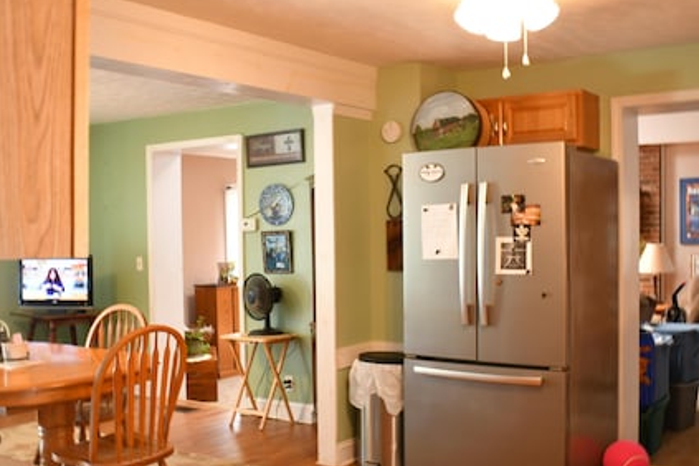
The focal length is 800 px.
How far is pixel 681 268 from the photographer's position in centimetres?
846

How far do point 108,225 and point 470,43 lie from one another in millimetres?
4166

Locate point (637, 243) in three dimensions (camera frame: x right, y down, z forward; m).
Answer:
(1.68, 0.06, 4.70)

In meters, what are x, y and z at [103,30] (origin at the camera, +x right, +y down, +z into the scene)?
(-1.04, -0.85, 3.40)

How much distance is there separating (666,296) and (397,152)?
4.76m

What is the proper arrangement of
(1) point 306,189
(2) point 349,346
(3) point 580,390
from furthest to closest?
(1) point 306,189, (2) point 349,346, (3) point 580,390

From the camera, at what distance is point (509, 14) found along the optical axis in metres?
2.94

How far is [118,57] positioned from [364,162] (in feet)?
6.37

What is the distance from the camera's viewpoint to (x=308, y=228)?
5.99 m

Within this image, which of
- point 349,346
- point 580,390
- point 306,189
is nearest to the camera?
point 580,390

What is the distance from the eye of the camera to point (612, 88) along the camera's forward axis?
15.4 ft

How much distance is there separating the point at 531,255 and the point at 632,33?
128 cm

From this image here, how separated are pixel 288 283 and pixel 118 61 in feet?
9.49

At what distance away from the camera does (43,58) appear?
942 millimetres

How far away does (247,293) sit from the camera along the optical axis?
6.04 m

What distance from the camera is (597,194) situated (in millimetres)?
4325

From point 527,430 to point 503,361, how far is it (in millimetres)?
364

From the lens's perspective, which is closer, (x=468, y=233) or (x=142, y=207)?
(x=468, y=233)

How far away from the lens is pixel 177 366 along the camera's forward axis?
3578 millimetres

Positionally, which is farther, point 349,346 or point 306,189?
point 306,189

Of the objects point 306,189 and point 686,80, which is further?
point 306,189

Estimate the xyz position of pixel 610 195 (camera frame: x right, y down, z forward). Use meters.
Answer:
(1.46, -0.21, 4.52)

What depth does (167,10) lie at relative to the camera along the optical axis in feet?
12.0
